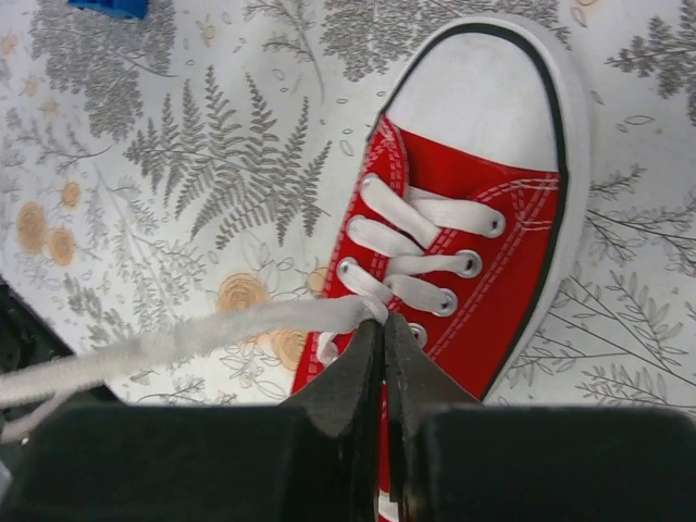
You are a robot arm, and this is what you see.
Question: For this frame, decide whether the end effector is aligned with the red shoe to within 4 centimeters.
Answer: Yes.

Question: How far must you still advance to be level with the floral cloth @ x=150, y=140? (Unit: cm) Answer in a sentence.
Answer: That'd be 16.7 centimeters.

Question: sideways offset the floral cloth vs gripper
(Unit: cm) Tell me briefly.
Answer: About 14.8 centimeters to the left, I think.

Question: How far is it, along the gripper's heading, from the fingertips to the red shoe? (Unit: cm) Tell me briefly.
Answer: Estimated 2.9 centimeters.

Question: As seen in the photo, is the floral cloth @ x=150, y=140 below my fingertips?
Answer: No.

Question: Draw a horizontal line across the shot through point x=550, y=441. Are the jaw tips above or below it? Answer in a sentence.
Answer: In the shot, the jaw tips are above point x=550, y=441.

